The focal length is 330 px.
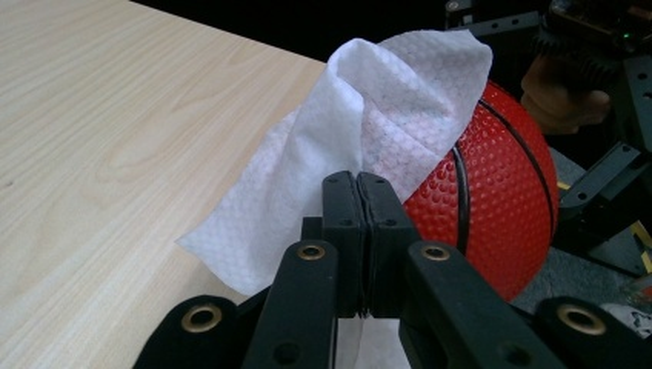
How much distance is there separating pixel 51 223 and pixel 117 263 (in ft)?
0.161

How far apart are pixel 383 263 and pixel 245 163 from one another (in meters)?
0.186

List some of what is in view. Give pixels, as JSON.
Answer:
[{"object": "white wet wipe", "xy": [362, 129]}]

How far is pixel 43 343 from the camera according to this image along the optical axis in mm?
153

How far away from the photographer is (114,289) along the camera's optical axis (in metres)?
0.173

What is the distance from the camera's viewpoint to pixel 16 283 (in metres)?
0.167

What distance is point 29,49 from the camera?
0.952 feet

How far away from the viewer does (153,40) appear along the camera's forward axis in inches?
13.07

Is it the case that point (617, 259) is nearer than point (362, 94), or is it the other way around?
point (362, 94)

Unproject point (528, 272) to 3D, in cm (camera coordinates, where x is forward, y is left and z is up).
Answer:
(13.3, -8.1, -3.5)

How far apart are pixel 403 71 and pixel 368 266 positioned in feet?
0.229

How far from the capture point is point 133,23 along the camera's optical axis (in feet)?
1.134

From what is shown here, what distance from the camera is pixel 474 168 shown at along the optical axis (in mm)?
117

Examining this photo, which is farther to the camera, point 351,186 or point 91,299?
point 91,299

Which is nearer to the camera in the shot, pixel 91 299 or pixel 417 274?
pixel 417 274

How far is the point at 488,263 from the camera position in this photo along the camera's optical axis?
12.0cm

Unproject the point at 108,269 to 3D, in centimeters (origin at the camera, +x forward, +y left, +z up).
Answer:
(17.9, 11.8, -4.6)

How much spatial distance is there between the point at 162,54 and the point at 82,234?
0.662 ft
